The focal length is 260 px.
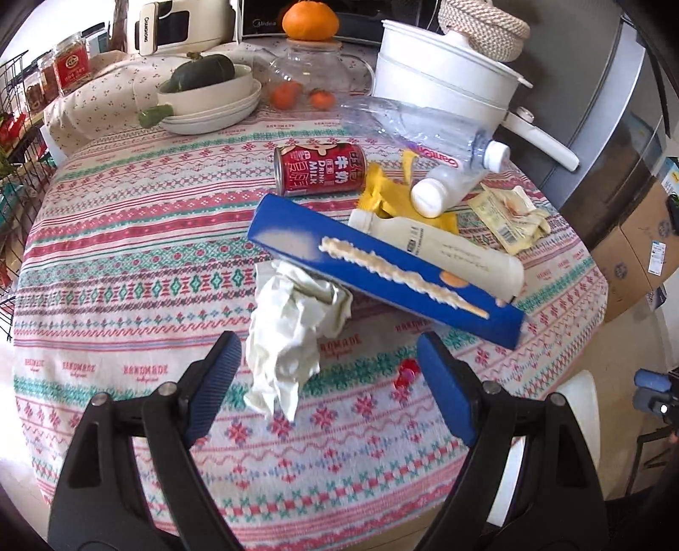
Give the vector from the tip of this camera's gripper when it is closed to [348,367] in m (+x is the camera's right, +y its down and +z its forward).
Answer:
(0.014, 0.035, 0.043)

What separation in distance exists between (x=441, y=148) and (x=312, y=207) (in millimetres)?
145

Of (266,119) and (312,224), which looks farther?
(266,119)

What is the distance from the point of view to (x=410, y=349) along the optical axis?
186 millimetres

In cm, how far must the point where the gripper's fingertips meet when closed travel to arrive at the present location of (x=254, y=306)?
8.0

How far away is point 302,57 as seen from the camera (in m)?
0.293

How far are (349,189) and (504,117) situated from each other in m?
0.333

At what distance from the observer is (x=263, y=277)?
0.138m

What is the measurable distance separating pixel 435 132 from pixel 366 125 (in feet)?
0.381

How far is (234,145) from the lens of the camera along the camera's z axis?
0.300 meters

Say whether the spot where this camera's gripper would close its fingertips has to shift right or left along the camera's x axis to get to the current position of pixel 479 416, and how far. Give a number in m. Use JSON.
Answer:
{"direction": "right", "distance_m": 0.046}

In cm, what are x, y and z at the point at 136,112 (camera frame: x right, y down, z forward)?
(-37.9, -30.5, 34.2)

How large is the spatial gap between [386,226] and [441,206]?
0.274ft

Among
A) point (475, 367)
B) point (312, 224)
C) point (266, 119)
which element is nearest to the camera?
point (312, 224)

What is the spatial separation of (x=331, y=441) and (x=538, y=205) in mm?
467

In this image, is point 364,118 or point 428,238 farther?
point 364,118

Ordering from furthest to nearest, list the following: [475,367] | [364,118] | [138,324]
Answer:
1. [364,118]
2. [475,367]
3. [138,324]

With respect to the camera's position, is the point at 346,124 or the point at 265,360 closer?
the point at 265,360

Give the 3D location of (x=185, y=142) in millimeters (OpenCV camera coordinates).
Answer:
(-201, -175, 298)

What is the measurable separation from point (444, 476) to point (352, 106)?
43.4 cm

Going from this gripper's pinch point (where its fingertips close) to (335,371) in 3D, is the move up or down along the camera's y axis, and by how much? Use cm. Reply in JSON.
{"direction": "down", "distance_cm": 3.7}

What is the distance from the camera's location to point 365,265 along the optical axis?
11.4 cm

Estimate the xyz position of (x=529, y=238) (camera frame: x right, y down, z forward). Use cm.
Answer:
(24.4, -3.4, 24.6)

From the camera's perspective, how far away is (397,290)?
11.6 centimetres

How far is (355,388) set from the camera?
165 mm

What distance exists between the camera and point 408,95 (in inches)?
11.26

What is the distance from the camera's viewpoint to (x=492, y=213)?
283 mm
